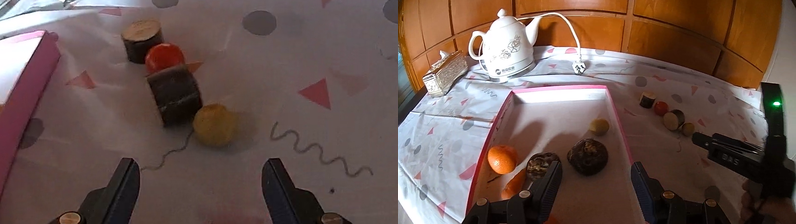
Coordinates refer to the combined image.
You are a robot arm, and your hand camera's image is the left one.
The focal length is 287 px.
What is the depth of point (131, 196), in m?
0.102
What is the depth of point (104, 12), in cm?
28.1
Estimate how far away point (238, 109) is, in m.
0.189
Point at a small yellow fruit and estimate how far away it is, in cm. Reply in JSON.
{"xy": [216, 125], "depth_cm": 16.1}
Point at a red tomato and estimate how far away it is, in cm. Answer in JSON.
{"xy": [165, 56], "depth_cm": 20.6}
